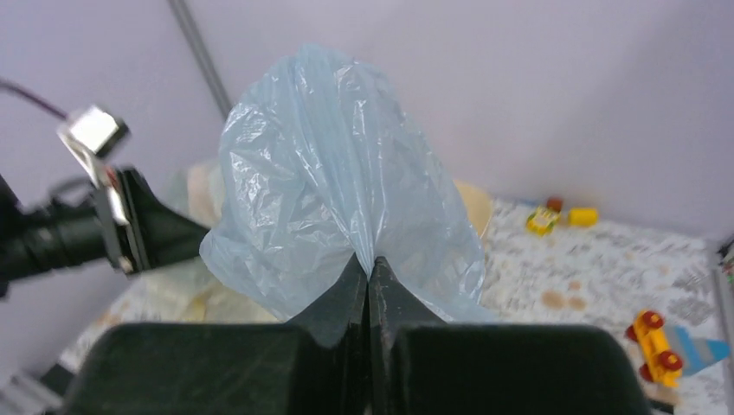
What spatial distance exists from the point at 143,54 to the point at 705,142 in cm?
110.2

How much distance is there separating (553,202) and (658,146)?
0.21 meters

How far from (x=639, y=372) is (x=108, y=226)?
0.73 metres

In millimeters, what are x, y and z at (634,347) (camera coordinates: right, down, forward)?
(428, 222, 602)

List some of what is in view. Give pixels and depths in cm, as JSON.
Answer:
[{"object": "bag", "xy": [329, 173], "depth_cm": 14.5}]

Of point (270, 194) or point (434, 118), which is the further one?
point (434, 118)

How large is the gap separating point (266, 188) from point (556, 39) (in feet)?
2.05

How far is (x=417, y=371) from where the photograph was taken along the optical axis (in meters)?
0.03

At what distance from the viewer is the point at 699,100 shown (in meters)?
0.58

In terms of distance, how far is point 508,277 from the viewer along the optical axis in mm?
727

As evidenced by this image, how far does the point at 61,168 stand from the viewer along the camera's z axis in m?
0.72

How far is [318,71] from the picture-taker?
15.8cm

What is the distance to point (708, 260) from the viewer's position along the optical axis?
69.1cm

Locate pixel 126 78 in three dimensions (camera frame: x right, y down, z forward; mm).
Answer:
(-523, -287, 795)

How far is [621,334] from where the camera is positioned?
62.1 centimetres

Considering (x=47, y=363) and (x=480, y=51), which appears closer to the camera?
(x=480, y=51)

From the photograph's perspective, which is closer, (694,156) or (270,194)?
(270,194)

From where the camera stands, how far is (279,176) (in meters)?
0.16
